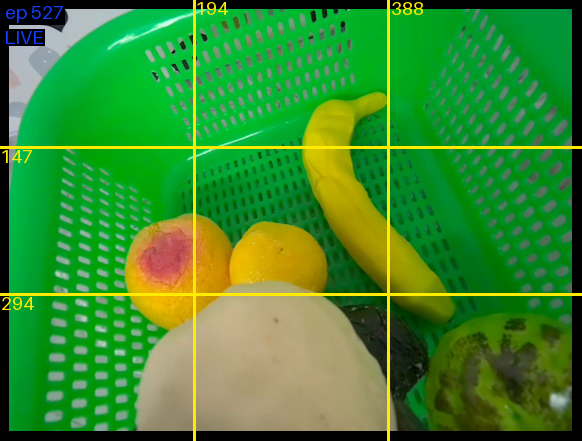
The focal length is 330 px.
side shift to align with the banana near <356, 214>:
right by 2 in
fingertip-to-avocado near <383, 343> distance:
3 in
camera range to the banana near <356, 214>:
7 in
